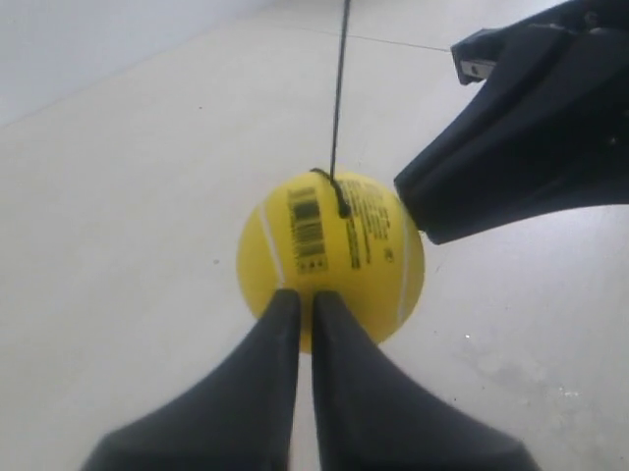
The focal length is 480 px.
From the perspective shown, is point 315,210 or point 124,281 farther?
point 124,281

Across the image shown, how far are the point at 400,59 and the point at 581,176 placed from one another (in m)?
0.557

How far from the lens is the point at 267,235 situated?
13.5cm

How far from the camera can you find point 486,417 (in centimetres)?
26.5

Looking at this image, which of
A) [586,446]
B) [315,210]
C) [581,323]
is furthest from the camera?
[581,323]

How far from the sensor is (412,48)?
0.680 meters

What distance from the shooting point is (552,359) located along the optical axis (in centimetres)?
29.1

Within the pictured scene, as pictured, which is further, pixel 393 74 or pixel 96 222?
pixel 393 74

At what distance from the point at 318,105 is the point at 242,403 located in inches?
20.46

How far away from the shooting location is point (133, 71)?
2.202 feet

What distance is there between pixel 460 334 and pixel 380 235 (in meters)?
0.202

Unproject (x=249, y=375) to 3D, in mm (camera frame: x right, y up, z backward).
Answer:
(-10, -25, -76)

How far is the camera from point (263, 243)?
135mm

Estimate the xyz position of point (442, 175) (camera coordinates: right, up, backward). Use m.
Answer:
(0.038, 0.011, -0.142)

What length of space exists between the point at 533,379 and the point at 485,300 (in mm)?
60

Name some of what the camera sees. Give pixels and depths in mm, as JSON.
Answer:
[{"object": "black barcode", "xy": [308, 225], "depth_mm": 132}, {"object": "ball", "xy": [332, 257], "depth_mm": 129}]

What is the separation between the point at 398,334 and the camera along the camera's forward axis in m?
0.311

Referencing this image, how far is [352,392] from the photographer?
0.072 m
